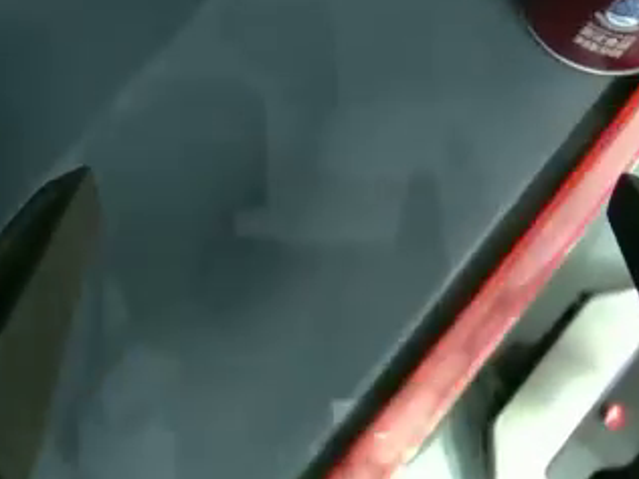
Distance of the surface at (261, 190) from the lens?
0.231 m

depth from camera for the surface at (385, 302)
0.221 m

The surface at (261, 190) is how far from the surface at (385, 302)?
0.057 m

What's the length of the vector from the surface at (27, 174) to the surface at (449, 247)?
0.153 m

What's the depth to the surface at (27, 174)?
0.237 m

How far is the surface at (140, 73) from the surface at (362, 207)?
0.097 m

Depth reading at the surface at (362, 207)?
0.228 m

